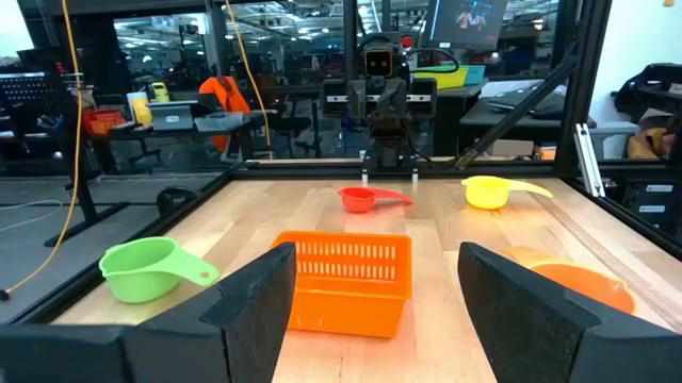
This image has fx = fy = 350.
[request] If a marble started at the green cup and rolled straight toward the left edge of the photo, would it cross the photo's centre line?
[reply] no
[request] If the hand sits mid-frame, which side of it, left or right, has more room to spare because of the green cup?
[reply] right
